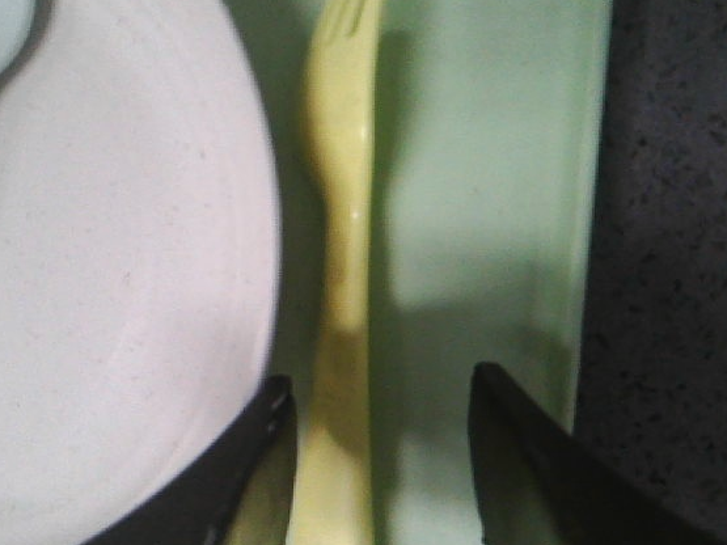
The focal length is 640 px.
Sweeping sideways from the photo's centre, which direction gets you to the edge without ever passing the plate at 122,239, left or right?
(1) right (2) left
1
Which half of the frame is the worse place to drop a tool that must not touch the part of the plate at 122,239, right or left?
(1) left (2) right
1
